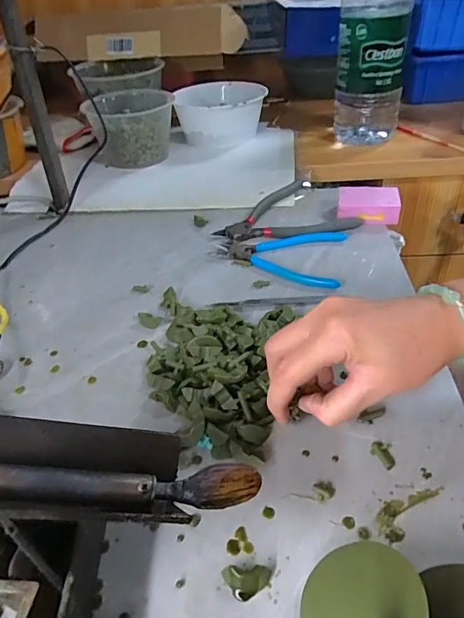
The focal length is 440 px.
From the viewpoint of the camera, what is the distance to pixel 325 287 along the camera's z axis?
44.7cm

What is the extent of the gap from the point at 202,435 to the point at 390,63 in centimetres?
61.8

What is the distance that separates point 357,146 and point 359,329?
0.552 metres

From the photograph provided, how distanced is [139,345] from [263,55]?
885 millimetres

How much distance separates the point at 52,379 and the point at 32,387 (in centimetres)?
1.7

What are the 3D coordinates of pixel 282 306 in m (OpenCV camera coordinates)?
(0.048, -0.002, 0.427)

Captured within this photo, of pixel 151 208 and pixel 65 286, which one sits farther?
pixel 151 208

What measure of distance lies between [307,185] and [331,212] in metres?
0.088

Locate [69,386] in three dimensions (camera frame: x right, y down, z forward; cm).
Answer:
(-13.9, 6.6, 37.9)

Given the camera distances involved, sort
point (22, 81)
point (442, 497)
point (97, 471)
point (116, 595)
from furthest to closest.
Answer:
point (22, 81)
point (442, 497)
point (116, 595)
point (97, 471)

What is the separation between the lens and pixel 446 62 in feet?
2.706

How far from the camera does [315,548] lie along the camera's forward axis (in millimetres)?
261

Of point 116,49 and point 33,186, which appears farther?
point 116,49

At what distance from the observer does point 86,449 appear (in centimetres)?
23.0

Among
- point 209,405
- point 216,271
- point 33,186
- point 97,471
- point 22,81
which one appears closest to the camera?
point 97,471

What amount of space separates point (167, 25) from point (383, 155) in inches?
21.81

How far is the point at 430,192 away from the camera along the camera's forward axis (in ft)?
2.318

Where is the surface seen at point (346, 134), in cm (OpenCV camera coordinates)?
(19.6, -29.9, 76.0)

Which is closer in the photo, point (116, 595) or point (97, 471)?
point (97, 471)

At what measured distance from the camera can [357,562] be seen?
0.221m

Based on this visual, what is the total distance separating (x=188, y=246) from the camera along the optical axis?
1.788 feet

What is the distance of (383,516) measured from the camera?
0.271 metres

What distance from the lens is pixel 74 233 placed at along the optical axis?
60.1 centimetres
